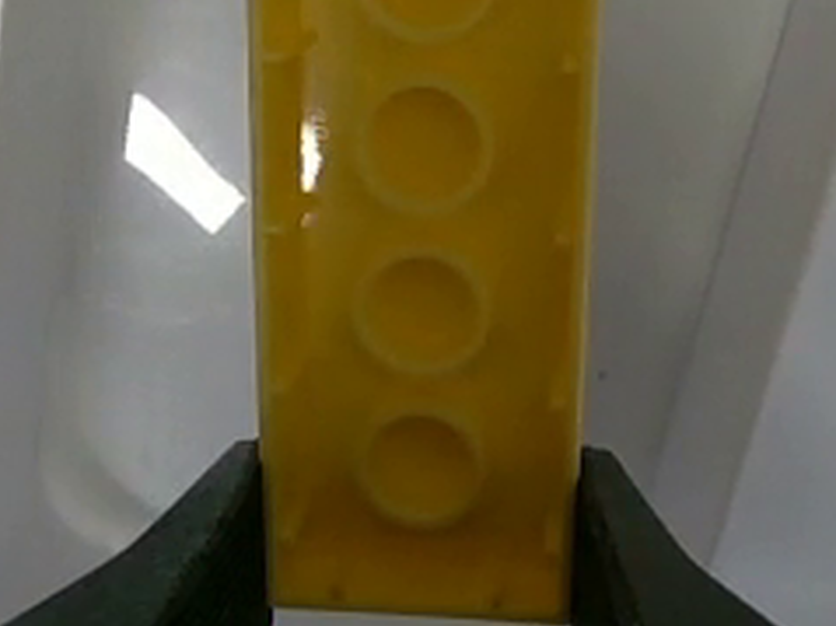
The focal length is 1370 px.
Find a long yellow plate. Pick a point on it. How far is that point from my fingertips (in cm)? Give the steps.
Where the fingertips would meet: at (426, 469), depth ≈ 14.9 cm
Long yellow plate: at (424, 89), depth ≈ 12.2 cm
Forward = object depth - fingertip depth = 12.2 - 14.9 = -2.7 cm
Right of the fingertips ≈ 0.1 cm
Down from the fingertips ≈ -3.7 cm
Distance = sqrt(forward^2 + right^2 + down^2) = sqrt((-2.7)^2 + 0.1^2 + (-3.7)^2) = 4.6 cm
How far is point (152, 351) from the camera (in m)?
0.210
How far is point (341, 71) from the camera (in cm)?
12.3
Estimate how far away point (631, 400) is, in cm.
21.4
